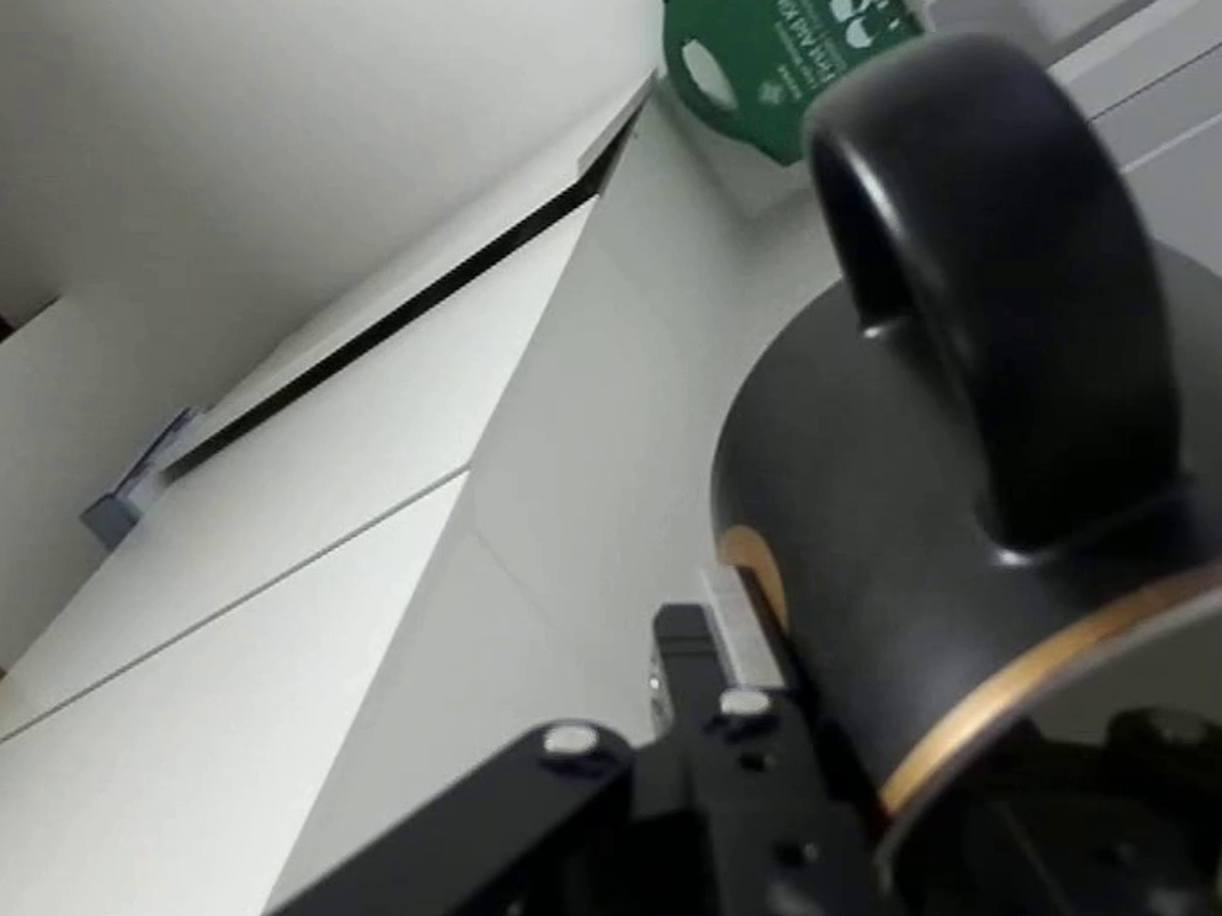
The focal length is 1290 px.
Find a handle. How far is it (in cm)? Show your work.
Pixel: (963, 175)
Opposite edges: (901, 49), (1110, 517)
Apparent size = sqrt((1110 - 901)**2 + (517 - 49)**2) = 513 px
Real size ~ 5.0 cm
Distance = focal length * real size / apparent size = 1290 * 5.0 / 513 = 12.6 cm
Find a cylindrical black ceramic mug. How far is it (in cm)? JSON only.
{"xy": [1082, 507], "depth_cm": 11.8}
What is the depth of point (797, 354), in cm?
17.3
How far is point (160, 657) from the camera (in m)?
0.920
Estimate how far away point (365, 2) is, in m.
1.496
